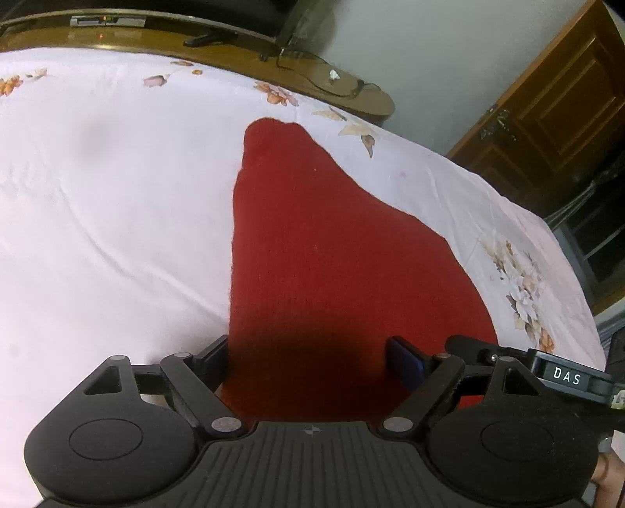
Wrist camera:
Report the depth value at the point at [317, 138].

The point at [317, 138] has a depth from the camera of 33.1 cm.

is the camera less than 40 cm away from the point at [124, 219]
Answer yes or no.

Yes

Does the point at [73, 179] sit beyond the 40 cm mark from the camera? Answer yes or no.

No

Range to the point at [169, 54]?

Along the camera's viewing axis, the point at [169, 54] is 46.8 cm out.

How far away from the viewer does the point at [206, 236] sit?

The point at [206, 236] is at a depth of 18.9 cm.

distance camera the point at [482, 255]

The point at [482, 255] appears at a camera distance of 38.5 cm.

